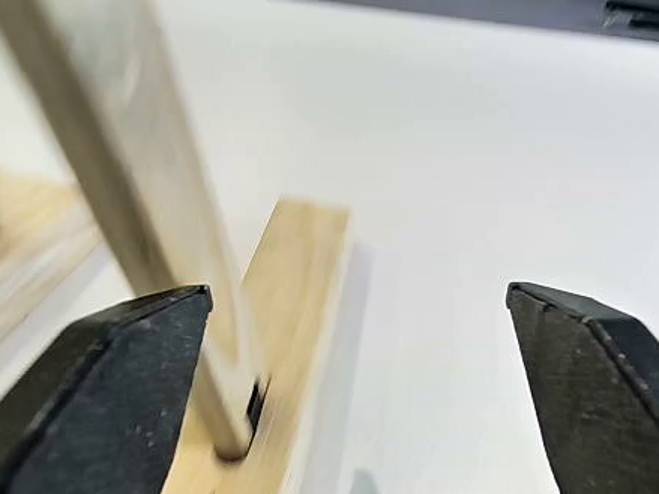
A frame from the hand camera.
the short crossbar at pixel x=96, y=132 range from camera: 2.9 inches
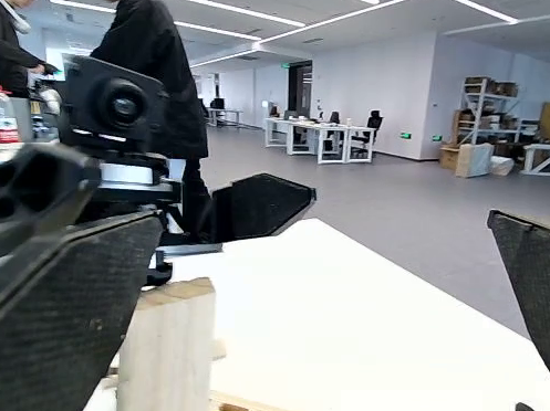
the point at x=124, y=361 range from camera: 8.2 inches
